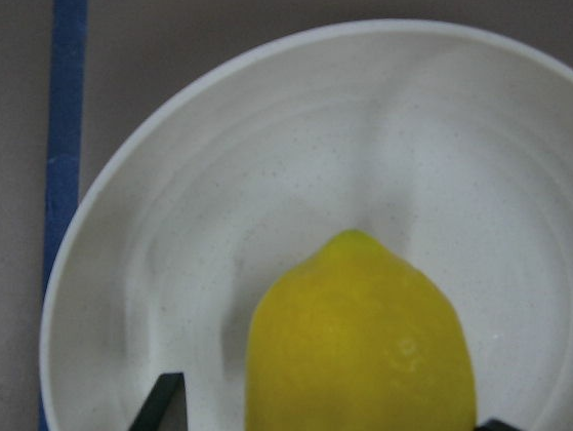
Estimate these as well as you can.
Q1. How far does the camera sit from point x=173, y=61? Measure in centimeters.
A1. 14.6 cm

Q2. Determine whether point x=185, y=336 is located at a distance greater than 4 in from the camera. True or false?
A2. true

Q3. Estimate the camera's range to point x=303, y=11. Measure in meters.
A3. 0.145 m

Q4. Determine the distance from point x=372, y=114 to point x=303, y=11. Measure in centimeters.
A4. 3.8 cm

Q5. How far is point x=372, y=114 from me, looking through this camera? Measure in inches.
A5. 5.7 in

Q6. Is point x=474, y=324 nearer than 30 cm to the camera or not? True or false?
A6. true

